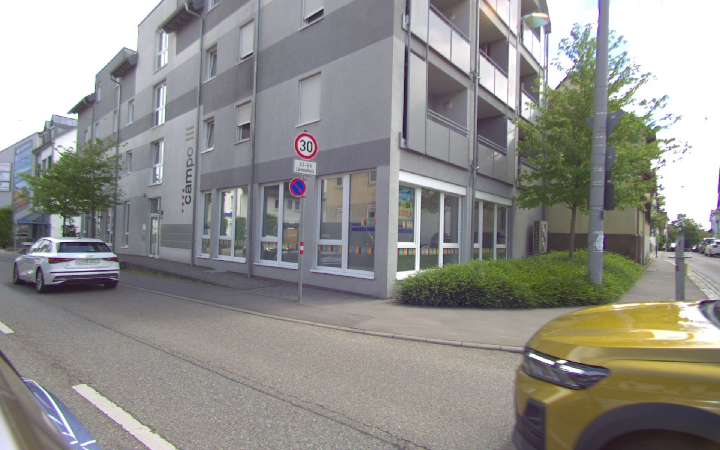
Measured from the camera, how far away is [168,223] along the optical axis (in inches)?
683

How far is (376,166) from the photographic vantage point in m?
8.99

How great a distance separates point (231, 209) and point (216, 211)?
200 centimetres

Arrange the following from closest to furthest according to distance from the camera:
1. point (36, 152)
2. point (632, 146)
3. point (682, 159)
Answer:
point (682, 159)
point (632, 146)
point (36, 152)

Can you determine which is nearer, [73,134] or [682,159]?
[682,159]

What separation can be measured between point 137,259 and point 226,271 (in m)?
7.84

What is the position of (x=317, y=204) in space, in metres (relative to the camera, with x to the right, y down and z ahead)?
(-1.04, -0.51, 10.59)

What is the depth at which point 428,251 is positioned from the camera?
10.4 metres

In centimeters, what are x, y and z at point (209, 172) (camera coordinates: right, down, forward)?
(-572, -198, 1478)

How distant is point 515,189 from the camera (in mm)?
14823

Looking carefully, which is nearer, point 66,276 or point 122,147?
point 66,276

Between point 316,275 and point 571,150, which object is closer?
point 316,275

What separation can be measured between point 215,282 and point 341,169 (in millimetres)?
5195

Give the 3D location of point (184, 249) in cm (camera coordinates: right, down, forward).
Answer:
(-729, 109, 1605)

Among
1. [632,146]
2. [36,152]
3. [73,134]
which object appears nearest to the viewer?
[632,146]

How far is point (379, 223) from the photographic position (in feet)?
29.0

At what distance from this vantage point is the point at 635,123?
1094 cm

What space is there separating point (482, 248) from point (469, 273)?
501 centimetres

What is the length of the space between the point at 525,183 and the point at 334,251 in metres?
9.51

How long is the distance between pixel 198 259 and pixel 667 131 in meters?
17.4

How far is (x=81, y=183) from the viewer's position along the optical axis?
57.6 feet

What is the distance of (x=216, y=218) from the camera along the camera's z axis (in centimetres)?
1447

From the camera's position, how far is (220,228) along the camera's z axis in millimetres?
14521
